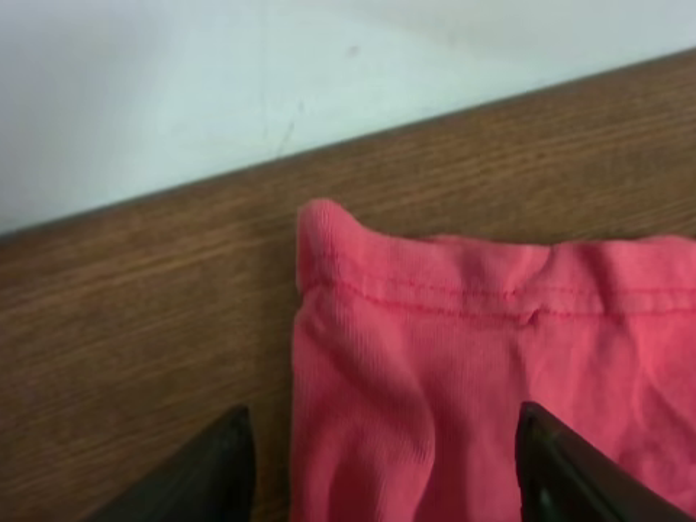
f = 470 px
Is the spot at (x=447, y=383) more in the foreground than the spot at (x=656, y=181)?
Yes.
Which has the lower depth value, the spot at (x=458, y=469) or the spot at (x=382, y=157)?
The spot at (x=458, y=469).
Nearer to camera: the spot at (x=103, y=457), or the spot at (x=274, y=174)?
The spot at (x=103, y=457).
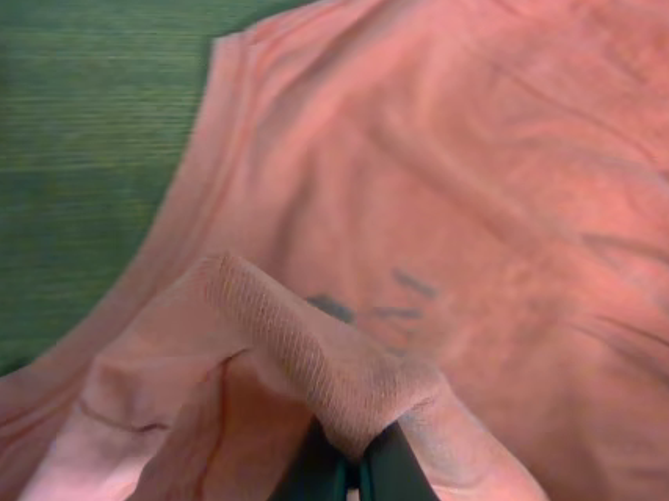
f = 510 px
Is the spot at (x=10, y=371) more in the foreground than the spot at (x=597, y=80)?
Yes.
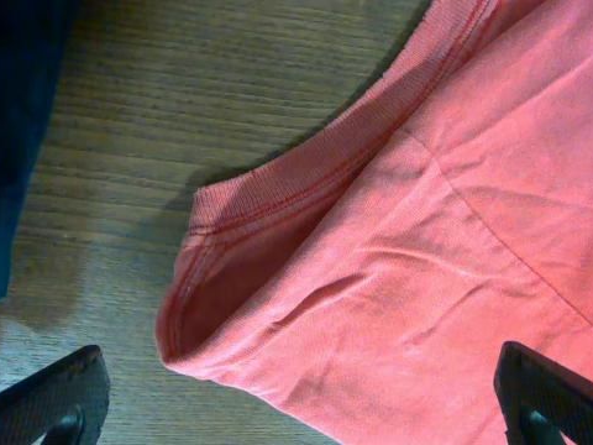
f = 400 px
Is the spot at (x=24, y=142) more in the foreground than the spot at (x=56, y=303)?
Yes.
